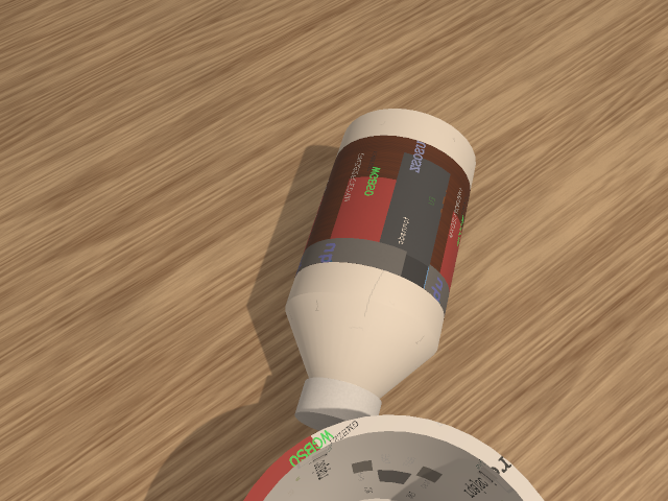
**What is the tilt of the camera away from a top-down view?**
29 deg.

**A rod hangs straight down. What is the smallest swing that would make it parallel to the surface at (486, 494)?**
3 deg.

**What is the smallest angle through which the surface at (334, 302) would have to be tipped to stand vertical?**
50 deg.

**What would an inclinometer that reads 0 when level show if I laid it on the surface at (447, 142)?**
32 deg.

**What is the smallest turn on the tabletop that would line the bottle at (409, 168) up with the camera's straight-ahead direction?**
17 deg.

